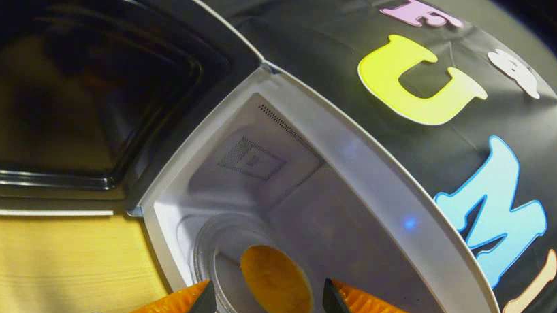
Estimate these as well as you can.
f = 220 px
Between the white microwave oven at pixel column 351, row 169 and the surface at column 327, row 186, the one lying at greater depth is the surface at column 327, row 186.
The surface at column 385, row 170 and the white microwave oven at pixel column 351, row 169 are 2 cm apart.
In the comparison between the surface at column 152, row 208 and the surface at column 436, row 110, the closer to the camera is the surface at column 152, row 208.
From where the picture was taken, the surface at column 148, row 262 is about 18 cm away.
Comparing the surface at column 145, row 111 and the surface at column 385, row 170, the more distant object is the surface at column 145, row 111.
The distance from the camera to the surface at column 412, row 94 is 46 cm.
